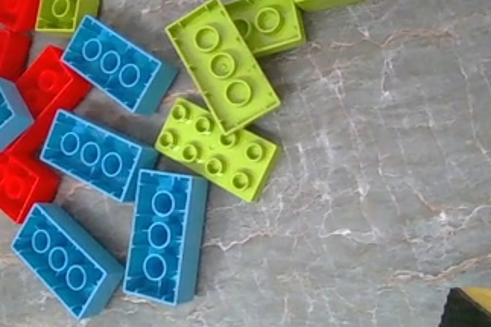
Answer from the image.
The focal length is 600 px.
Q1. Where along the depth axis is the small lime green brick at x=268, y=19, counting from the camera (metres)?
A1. 0.307m

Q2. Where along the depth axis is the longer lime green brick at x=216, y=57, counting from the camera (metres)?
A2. 0.299m

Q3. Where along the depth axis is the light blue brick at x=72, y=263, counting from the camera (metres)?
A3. 0.328m

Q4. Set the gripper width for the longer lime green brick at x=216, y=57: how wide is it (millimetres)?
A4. 31mm

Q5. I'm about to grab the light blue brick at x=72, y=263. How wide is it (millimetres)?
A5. 37mm

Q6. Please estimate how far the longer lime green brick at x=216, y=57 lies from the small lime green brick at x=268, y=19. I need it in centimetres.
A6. 3.5cm

